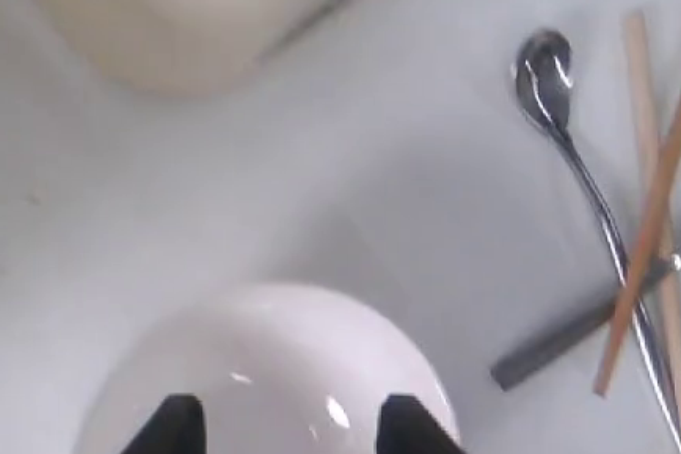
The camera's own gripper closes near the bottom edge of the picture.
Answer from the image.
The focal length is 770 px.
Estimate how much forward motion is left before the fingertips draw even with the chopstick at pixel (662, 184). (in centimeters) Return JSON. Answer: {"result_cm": 21.7}
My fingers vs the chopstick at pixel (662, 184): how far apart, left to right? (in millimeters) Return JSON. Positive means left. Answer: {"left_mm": -160}
